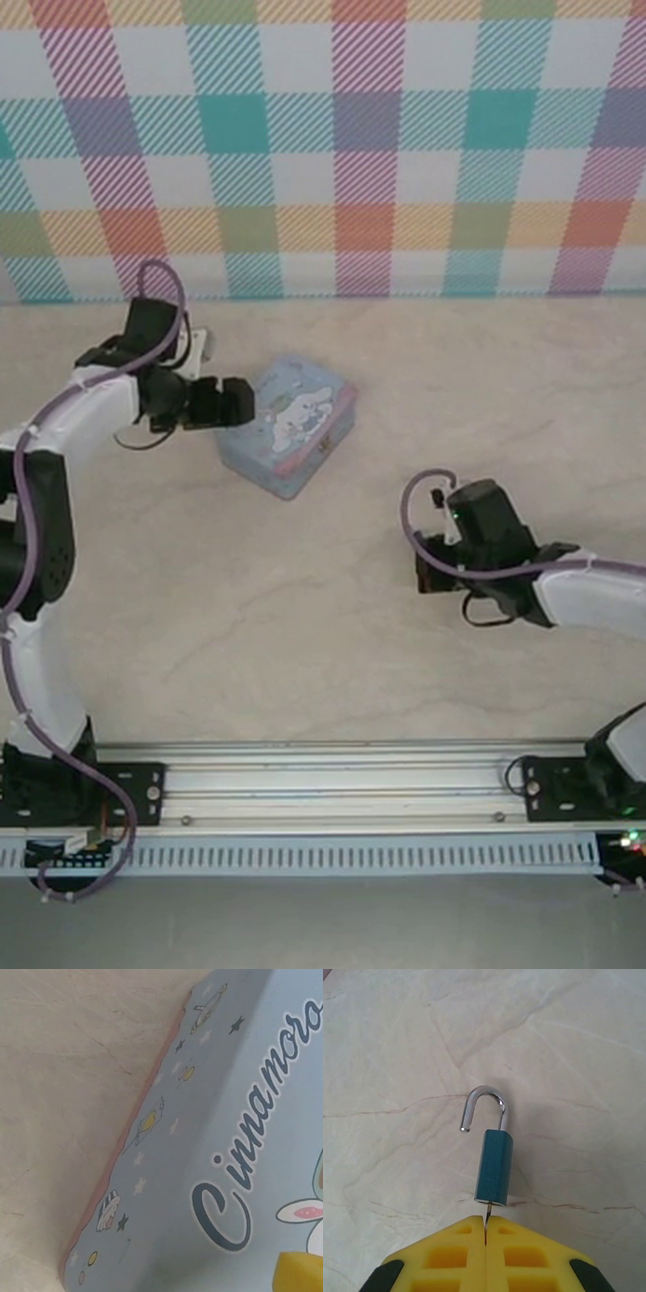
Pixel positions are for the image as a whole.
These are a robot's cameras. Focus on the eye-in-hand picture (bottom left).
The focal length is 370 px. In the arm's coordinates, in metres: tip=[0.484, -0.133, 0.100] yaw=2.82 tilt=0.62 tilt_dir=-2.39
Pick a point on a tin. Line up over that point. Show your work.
Tin: at (265, 1143)
Going straight down, the gripper lands at: (58, 1226)
Gap right in the image: about 0.046 m
Gap up in the image: about 0.033 m
Image right, in the arm's axes = (cos(yaw), sin(yaw)) = (cos(2.82), sin(2.82)) = (-0.949, 0.316)
Image up, in the arm's axes = (-sin(yaw), cos(yaw)) = (-0.316, -0.949)
Move = gap right * image right + gap up * image up = 0.046 * (-0.949, 0.316) + 0.033 * (-0.316, -0.949) = (-0.054, -0.017) m
Goal = tip + move = (0.484, -0.133) + (-0.054, -0.017) = (0.430, -0.150) m
Distance to move = sqrt((-0.054)^2 + (-0.017)^2) = 0.057 m
Lined up before moving (within 0.02 m)? 0.057 >= 0.02, so no
